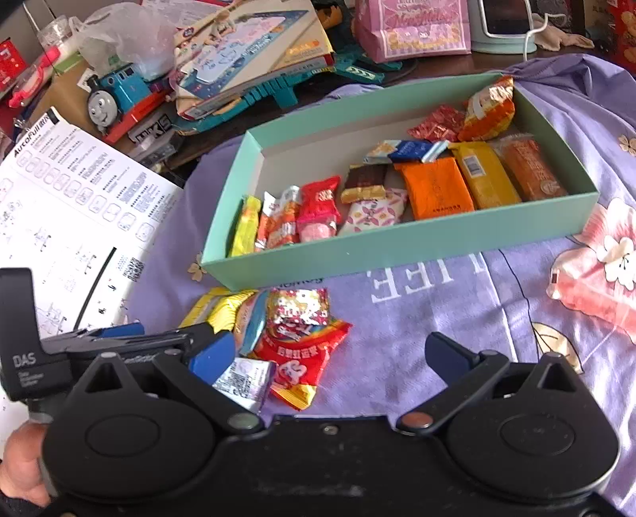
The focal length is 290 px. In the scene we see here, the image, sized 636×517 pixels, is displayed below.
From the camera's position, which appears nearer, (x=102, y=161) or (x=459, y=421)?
(x=459, y=421)

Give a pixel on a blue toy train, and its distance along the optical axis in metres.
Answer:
(115,99), 0.469 metres

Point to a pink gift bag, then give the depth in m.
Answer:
(413,28), 0.395 m

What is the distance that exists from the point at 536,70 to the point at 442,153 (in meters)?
0.31

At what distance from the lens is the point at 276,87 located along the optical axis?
1.567 ft

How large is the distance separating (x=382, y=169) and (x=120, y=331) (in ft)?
1.08

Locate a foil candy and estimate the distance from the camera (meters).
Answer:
(298, 308), 0.249 meters

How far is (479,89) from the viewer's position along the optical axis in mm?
321

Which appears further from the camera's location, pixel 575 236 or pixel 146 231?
pixel 146 231

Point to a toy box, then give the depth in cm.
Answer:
(254, 47), 43.1 cm

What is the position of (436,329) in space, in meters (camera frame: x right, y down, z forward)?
(0.086, 0.055, 0.223)

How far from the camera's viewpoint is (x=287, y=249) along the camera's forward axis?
249 mm

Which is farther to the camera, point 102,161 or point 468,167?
point 102,161

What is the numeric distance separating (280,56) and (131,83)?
379mm

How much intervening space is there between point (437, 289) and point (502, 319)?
0.06 meters

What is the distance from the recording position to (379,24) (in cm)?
37.9

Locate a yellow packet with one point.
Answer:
(223, 308)

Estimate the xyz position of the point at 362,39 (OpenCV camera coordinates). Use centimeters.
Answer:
(6.5, -43.6, 45.8)

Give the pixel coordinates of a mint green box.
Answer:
(397, 247)

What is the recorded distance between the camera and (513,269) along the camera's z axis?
225 mm

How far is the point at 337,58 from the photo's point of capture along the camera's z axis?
466mm

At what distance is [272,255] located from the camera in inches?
10.08

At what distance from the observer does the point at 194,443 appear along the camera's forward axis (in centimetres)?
4.5
